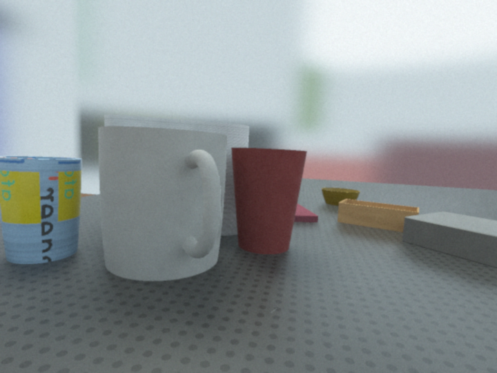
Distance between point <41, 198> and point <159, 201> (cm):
9.2
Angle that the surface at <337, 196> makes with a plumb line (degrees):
18
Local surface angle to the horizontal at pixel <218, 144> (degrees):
90
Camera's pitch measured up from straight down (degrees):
84
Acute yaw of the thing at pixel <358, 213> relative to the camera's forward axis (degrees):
60
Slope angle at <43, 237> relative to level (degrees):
86
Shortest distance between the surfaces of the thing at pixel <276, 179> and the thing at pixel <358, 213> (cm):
13.1
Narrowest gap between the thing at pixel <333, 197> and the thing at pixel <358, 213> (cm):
8.7
